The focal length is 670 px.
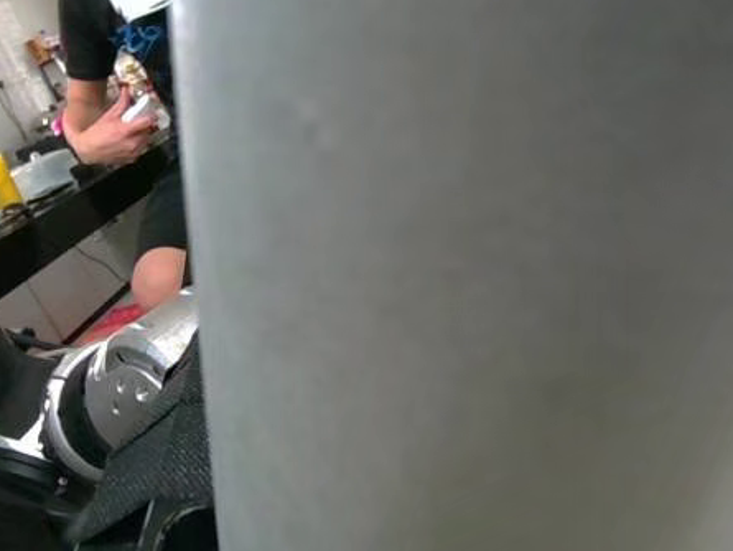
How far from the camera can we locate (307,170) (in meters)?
0.04

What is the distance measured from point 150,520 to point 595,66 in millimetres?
54

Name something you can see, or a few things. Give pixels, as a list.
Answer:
- person [116,22]

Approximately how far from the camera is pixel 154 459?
0.07 metres

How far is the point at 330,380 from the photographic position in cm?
5.1

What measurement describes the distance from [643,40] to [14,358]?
33.2 centimetres

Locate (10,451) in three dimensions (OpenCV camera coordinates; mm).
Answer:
(-161, 79, 297)

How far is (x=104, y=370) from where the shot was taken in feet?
0.95

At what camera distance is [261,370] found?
0.05 m

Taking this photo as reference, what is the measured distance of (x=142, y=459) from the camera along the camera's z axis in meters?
0.07

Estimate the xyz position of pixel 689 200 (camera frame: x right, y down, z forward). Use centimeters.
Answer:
(2.0, -0.5, 4.2)

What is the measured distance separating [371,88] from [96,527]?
0.164 feet

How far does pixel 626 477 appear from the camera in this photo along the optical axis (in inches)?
2.09

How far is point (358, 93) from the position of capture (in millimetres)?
42
